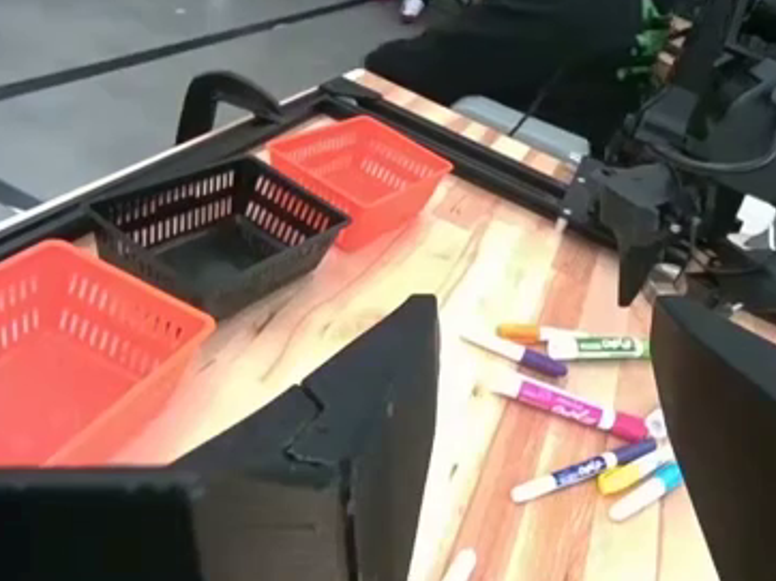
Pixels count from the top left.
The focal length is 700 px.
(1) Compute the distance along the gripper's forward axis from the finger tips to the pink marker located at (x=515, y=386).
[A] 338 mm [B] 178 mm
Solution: [A] 338 mm
